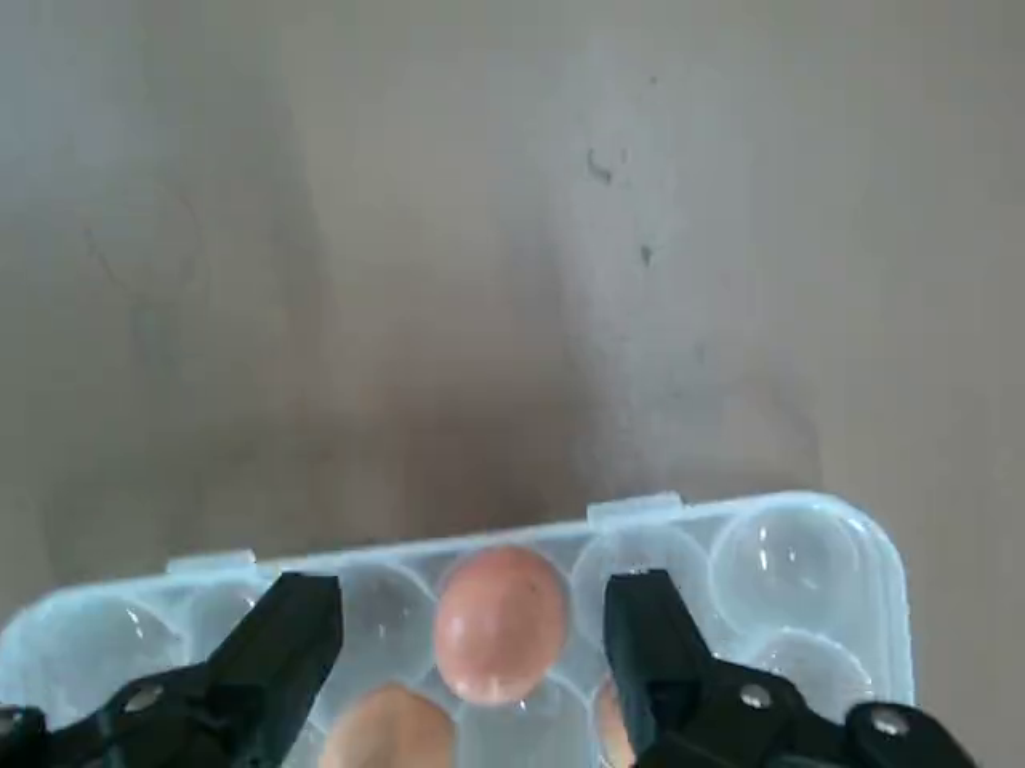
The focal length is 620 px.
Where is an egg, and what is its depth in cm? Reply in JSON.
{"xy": [500, 620], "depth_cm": 19.3}
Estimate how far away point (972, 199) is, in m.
0.216
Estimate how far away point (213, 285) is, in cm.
23.2
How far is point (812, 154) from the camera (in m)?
0.217
